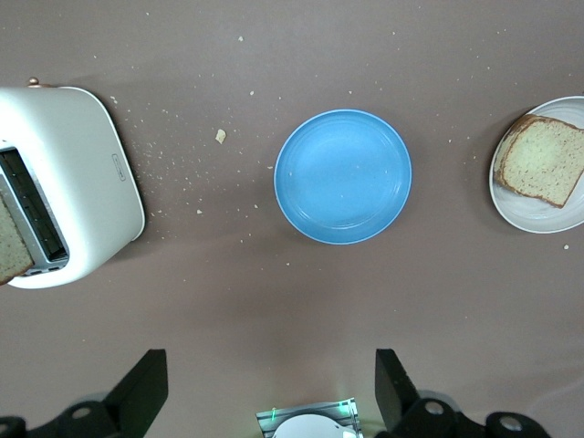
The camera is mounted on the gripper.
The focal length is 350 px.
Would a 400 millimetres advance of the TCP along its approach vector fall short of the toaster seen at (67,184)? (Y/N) N
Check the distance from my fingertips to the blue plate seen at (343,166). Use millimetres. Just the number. 393
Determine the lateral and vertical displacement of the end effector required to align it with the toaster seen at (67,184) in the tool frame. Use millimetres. left 237, up 84
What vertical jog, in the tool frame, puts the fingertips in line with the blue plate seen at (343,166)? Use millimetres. up 113
